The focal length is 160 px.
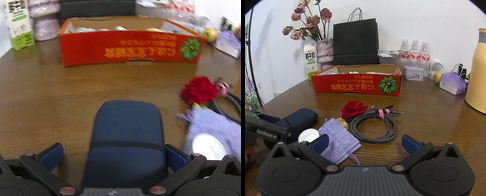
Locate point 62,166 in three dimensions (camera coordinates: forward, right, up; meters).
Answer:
(0.135, -0.057, -0.067)

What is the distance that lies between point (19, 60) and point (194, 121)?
0.422 metres

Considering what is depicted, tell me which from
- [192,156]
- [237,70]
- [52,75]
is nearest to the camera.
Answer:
[192,156]

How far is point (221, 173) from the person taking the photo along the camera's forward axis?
0.065m

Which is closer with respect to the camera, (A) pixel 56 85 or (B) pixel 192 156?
(B) pixel 192 156

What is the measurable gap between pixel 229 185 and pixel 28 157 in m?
0.114

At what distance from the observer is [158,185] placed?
2.45 inches

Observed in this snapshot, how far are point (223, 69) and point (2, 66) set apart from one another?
600mm

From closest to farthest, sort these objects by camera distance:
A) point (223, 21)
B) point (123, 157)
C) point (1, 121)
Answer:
point (123, 157), point (1, 121), point (223, 21)

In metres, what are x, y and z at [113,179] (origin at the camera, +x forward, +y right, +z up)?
(0.105, -0.005, -0.061)

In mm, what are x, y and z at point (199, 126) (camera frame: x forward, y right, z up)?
(166, 94, -33)

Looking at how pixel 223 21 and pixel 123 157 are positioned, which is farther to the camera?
pixel 223 21

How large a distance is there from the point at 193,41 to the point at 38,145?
35.7 cm

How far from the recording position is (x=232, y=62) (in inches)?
16.01

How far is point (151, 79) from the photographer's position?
0.270 m

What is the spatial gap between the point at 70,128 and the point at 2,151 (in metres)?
0.092

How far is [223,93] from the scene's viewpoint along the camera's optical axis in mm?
230

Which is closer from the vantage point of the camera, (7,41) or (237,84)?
(237,84)

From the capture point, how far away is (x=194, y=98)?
0.205m

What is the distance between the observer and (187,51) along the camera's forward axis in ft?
1.080

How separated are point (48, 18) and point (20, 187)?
0.538m

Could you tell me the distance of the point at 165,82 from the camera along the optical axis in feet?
0.869

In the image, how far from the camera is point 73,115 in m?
0.192
